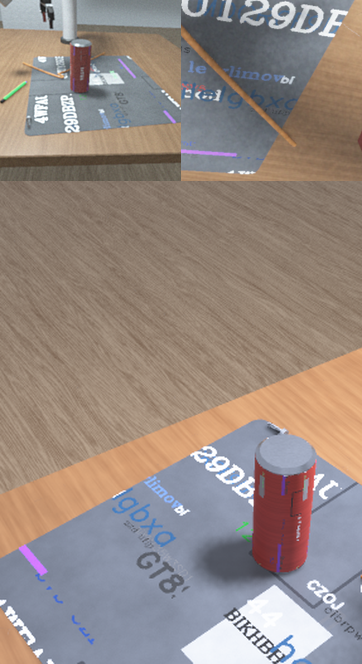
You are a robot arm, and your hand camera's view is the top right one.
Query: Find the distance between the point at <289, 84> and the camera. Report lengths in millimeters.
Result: 315 millimeters
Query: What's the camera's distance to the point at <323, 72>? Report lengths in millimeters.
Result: 310 millimeters
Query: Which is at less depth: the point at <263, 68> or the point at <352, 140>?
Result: the point at <263, 68>
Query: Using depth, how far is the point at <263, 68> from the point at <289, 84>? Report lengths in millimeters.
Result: 38 millimeters
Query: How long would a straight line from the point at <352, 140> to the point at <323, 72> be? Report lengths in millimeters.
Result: 145 millimeters
